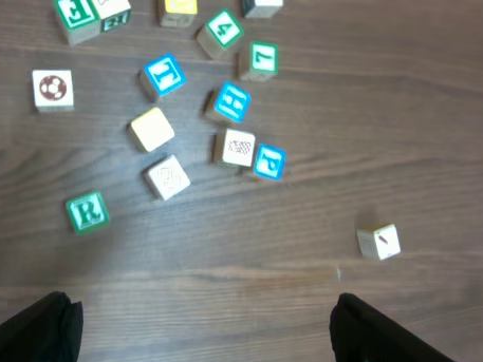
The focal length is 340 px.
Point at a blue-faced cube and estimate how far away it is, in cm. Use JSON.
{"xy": [162, 75], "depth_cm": 30.6}
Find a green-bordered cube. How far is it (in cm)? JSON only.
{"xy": [89, 214], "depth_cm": 29.4}
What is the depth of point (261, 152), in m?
0.336
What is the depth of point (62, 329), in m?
0.089
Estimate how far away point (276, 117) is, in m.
0.373
